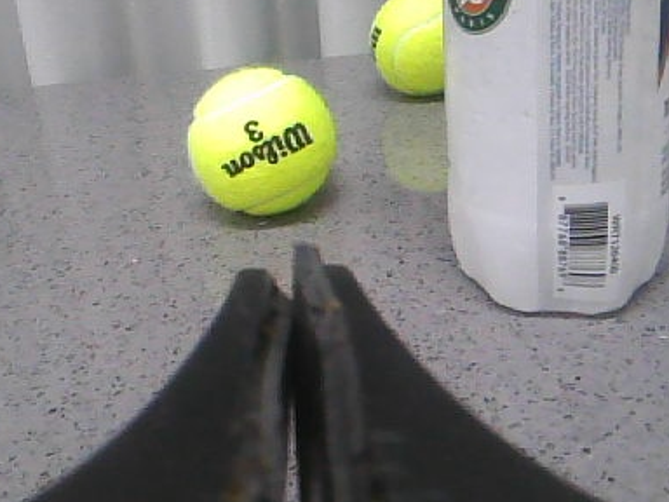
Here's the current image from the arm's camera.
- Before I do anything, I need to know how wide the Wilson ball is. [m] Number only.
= 0.067
